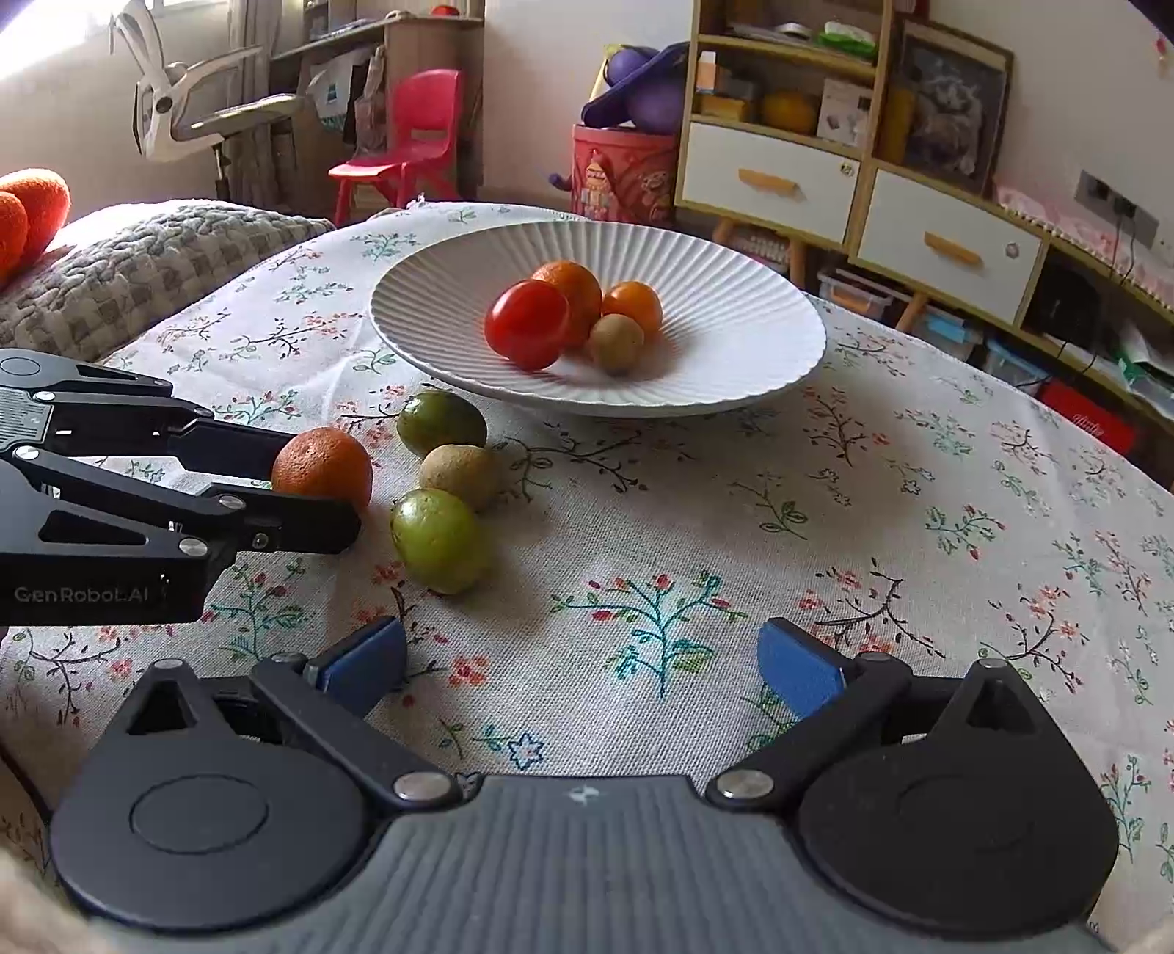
Prompt: I'm curious how wide the light green fruit at x=442, y=541 is. Measure in cm.
Response: 2.5 cm.

Prompt: Which would the camera see as farther away: the grey knitted cushion at x=173, y=243 or the white ribbed plate at x=739, y=336?
a: the white ribbed plate b: the grey knitted cushion
Response: b

